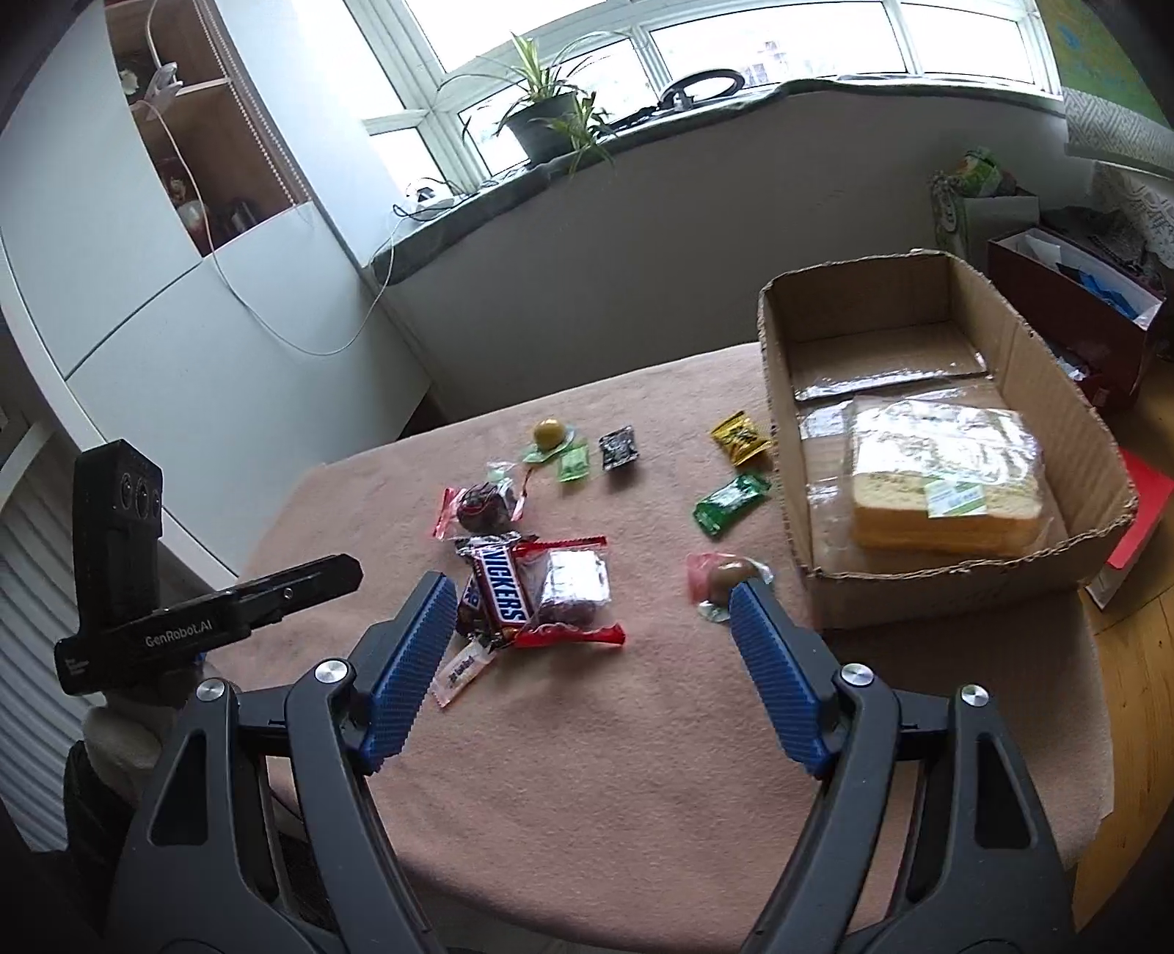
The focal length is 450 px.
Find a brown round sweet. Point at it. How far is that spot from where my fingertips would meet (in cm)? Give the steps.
Where the fingertips would meet: at (593, 588), depth ≈ 12.9 cm
Brown round sweet: at (731, 571), depth ≈ 21.2 cm
Forward = object depth - fingertip depth = 21.2 - 12.9 = 8.3 cm
Right of the fingertips ≈ 6.9 cm
Down from the fingertips ≈ 1.6 cm
Total distance = √(forward² + right² + down²) = √(8.3² + 6.9² + 1.6²) = 10.9 cm
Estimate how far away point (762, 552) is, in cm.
22.6
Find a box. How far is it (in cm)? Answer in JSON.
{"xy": [915, 323], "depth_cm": 28.1}
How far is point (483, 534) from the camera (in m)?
0.324
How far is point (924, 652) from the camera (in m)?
0.146
